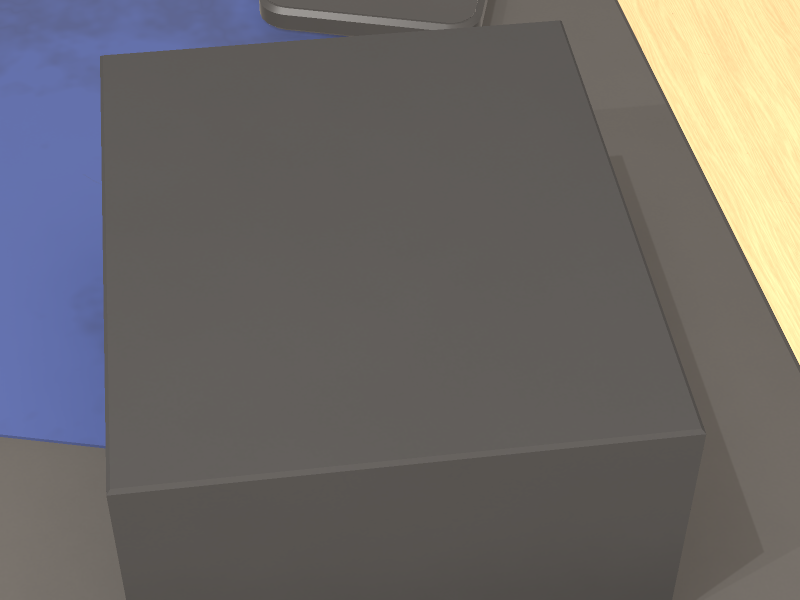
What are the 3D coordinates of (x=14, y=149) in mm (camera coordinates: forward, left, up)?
(465, 108, 42)

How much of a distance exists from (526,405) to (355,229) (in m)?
0.060

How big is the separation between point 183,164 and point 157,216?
1.8cm

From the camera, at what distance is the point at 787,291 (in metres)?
1.764

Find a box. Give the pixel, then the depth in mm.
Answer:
(382, 328), 332 mm

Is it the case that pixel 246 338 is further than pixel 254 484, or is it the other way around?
pixel 246 338

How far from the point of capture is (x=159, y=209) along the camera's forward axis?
356 millimetres

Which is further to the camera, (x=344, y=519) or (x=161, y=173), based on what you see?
(x=161, y=173)

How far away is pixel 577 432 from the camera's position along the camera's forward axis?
312mm

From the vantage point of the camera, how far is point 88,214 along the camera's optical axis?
446mm

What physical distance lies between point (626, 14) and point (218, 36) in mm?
1677

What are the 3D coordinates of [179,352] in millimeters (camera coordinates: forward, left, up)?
(327, 43, -10)

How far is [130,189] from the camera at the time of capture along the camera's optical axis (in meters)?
0.361

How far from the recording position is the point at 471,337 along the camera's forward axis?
0.330 meters

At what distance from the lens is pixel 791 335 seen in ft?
5.638

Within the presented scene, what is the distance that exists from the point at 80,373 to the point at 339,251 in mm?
91

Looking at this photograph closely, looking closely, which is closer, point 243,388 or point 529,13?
point 243,388

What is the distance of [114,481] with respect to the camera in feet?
0.996
